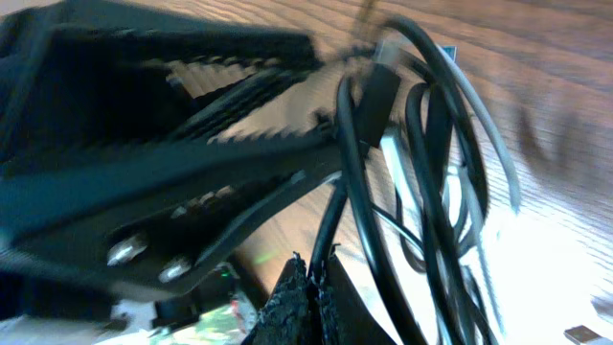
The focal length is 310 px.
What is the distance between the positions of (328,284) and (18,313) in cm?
7.3

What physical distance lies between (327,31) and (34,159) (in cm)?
30.3

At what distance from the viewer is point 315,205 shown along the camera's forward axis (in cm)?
37.2

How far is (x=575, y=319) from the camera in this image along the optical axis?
7.31 inches

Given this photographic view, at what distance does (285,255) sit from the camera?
0.437 m

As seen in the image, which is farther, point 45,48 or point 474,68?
point 474,68

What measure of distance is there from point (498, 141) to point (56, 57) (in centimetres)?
23.5

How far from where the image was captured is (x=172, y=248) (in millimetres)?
91

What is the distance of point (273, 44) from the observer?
0.338 feet

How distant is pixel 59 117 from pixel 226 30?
0.054 metres

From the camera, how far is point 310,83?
35.2 cm

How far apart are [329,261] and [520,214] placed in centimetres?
18.0

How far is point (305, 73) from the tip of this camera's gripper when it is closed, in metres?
0.074

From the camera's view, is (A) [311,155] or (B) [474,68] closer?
(A) [311,155]

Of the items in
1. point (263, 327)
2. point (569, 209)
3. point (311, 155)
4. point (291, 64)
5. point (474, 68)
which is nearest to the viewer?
point (263, 327)

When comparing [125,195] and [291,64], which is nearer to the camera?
[125,195]

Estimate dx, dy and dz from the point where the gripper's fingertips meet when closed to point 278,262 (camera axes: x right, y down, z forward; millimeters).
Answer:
(-37, 99, 361)

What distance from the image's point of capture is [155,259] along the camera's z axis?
8.7cm

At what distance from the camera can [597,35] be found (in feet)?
0.539

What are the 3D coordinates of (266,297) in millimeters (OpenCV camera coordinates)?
(-60, 205, 502)

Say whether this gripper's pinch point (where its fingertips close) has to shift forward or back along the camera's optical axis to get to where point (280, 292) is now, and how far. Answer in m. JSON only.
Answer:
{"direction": "back", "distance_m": 0.019}

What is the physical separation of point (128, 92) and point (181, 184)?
6.0 cm

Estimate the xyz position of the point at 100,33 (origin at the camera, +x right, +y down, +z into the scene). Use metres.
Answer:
(-0.060, -0.041, 0.091)

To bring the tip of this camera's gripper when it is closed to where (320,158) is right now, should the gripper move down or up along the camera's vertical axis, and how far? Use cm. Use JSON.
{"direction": "up", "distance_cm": 3.8}

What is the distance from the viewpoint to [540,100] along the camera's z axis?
18.6 cm

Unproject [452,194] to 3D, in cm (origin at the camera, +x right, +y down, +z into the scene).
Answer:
(11.3, 1.7, 23.6)

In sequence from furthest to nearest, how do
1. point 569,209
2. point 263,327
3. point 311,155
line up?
point 569,209 > point 311,155 > point 263,327
